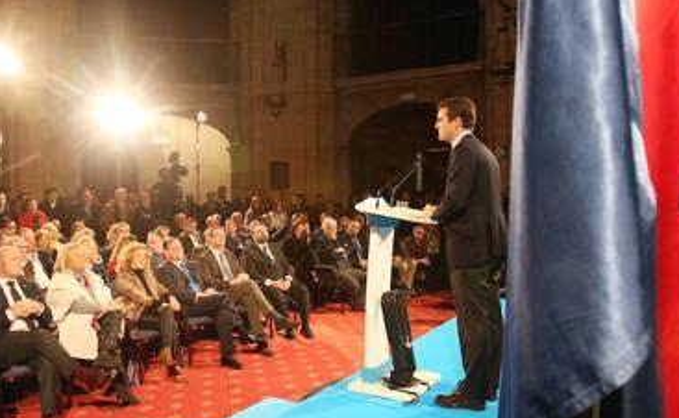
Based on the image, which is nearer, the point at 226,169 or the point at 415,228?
the point at 415,228

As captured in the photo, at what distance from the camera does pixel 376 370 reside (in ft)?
11.8

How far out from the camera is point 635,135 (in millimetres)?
983

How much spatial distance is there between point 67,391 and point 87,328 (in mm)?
611

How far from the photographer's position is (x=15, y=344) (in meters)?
4.41

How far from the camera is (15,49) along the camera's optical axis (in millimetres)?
12416

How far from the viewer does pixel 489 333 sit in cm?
315

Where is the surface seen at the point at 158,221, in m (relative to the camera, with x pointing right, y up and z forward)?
(-3.41, -0.22, 11.38)

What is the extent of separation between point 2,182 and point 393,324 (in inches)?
449

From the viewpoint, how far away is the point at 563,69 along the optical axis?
3.23 feet

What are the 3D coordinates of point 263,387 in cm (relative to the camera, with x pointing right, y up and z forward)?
(-67, -159, 535)

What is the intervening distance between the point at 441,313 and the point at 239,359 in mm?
3325

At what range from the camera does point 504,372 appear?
1149 mm

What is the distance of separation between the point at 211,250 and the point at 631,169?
6415 millimetres

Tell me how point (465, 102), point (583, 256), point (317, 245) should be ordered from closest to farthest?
point (583, 256) → point (465, 102) → point (317, 245)

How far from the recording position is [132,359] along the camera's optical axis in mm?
5588

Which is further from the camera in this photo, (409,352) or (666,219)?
(409,352)

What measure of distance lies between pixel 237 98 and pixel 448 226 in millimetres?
12126

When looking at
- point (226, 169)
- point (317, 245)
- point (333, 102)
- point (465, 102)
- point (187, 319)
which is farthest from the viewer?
point (226, 169)

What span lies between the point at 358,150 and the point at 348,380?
11494 mm

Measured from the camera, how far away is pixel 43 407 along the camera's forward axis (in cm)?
425

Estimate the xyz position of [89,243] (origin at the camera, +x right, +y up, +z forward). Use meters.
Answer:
(-2.31, -0.31, 5.61)

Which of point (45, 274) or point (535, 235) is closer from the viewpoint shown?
point (535, 235)
